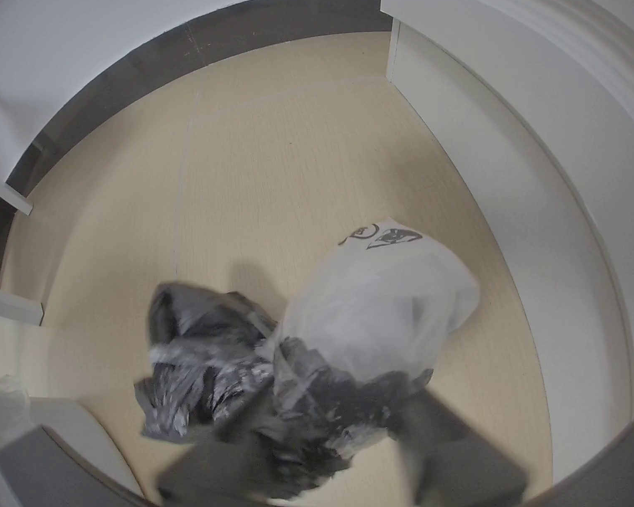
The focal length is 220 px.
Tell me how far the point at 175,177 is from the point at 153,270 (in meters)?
0.097

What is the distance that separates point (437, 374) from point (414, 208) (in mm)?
117

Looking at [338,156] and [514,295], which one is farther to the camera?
[338,156]

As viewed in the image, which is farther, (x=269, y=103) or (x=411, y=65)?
(x=269, y=103)

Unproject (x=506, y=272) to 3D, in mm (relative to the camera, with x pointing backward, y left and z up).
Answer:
(-127, -144, -14)

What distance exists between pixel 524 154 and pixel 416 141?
103 mm

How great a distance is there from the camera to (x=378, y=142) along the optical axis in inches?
6.99

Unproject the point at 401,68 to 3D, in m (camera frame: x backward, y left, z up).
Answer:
(-0.184, -0.090, 0.208)

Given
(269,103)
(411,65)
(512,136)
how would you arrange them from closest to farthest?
(512,136) → (411,65) → (269,103)

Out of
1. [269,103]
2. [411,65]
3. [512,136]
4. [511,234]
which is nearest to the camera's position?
[512,136]

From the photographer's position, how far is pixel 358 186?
0.533ft

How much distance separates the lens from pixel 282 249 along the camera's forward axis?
5.96 inches

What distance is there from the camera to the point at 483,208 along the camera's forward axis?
0.142 m

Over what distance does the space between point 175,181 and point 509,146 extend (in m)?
0.280

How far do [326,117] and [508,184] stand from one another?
173 millimetres

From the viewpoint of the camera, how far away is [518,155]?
0.093 meters

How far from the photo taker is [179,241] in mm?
165

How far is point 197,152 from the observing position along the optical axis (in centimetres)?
20.1

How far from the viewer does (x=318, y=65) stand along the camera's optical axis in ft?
0.798

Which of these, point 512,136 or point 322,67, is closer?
point 512,136

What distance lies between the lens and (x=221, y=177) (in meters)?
0.183

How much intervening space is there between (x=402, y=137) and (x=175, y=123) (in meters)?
0.280

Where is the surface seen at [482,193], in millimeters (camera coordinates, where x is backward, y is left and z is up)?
(-140, -131, 49)
